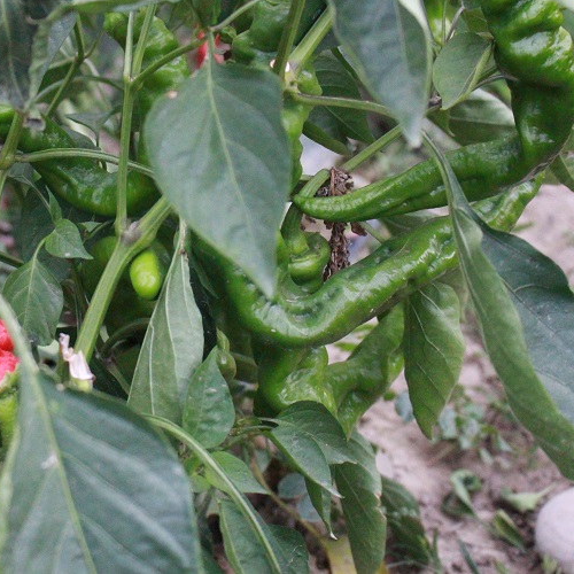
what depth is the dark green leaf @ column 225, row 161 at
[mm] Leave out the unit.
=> 468
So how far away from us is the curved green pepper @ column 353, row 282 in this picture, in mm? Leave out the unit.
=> 593
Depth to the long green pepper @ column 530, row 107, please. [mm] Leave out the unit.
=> 567
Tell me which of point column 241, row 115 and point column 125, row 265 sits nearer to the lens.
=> point column 241, row 115
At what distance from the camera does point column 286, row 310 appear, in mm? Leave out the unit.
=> 589
